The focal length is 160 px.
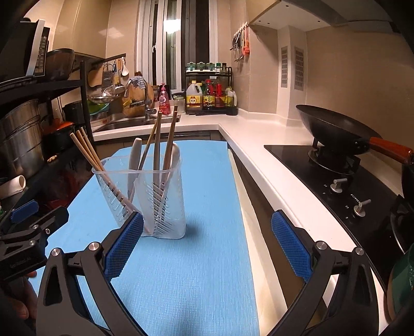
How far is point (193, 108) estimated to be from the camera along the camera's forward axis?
118.8 centimetres

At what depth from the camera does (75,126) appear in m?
0.669

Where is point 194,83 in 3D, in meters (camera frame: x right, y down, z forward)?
(-0.100, -0.681, 1.126)

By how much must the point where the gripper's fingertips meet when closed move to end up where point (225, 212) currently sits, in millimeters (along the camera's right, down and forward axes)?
(40, 58, 214)

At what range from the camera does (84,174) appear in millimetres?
828

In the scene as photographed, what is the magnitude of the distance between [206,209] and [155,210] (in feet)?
0.435

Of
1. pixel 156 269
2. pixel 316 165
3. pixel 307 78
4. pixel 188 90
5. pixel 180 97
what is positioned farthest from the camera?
pixel 180 97

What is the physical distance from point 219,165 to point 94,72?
1.505m

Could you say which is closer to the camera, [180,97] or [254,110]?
[254,110]

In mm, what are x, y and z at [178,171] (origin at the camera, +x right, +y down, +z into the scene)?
(-41, 4, 225)

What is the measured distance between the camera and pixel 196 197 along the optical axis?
38.8 cm

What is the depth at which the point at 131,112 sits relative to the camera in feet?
3.932

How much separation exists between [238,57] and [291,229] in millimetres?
1227

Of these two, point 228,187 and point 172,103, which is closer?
point 228,187

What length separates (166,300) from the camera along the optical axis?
0.548 ft

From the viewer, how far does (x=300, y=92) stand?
790mm

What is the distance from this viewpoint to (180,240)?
274 millimetres

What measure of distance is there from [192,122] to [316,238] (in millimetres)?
879

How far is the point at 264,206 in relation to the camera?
0.380 metres

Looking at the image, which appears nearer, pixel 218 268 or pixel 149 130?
pixel 218 268

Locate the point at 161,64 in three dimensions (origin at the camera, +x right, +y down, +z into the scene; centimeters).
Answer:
(-42.9, -98.7, 121.0)

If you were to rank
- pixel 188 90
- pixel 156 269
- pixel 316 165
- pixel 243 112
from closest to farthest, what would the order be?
pixel 156 269 → pixel 316 165 → pixel 243 112 → pixel 188 90

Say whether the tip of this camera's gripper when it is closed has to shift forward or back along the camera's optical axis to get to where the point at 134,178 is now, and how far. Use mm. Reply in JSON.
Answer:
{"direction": "forward", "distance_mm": 89}

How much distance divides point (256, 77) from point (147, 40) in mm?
1115

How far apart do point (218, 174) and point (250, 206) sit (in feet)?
0.473

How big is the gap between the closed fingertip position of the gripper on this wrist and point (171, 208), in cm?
13.9

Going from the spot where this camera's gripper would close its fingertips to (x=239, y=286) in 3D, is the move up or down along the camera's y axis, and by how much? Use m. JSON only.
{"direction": "down", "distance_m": 0.142}
